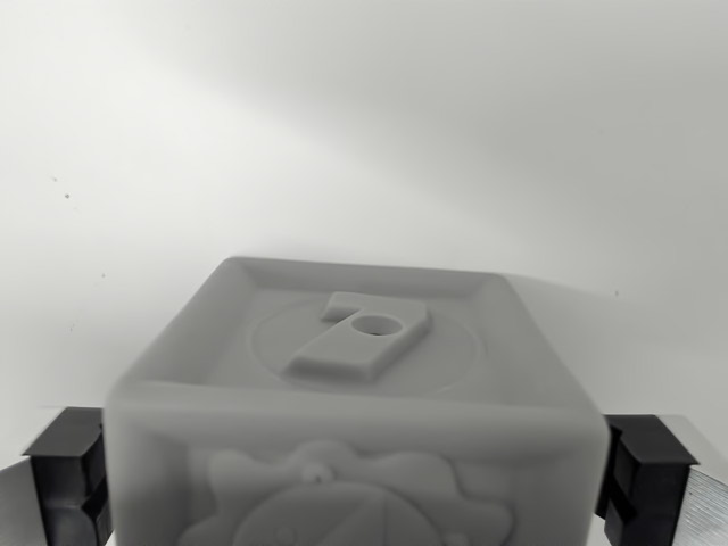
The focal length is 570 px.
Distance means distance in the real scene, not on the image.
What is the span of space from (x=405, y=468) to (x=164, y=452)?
28 mm

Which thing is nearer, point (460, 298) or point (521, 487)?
point (521, 487)

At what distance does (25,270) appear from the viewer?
112 mm

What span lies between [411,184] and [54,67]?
0.217ft

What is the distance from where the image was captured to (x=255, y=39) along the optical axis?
10.0 centimetres

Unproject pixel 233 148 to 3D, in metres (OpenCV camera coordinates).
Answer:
(-0.025, -0.023, 0.105)

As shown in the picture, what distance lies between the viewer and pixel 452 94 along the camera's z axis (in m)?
0.102

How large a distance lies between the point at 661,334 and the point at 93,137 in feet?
0.374

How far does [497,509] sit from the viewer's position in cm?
6.9

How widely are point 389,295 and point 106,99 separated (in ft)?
0.203

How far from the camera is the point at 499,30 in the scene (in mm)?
100

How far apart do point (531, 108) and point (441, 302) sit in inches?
1.51

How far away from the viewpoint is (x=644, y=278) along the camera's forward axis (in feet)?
0.366

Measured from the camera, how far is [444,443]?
66mm

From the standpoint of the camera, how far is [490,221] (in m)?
0.109

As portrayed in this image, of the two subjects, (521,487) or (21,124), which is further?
(21,124)

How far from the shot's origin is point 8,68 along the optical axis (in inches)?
4.00

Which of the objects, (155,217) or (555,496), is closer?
(555,496)

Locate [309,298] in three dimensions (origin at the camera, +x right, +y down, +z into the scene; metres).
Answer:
(-0.012, 0.004, 0.106)

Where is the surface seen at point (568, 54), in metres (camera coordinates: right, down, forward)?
(0.034, -0.038, 0.101)

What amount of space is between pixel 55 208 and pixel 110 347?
1.13 inches
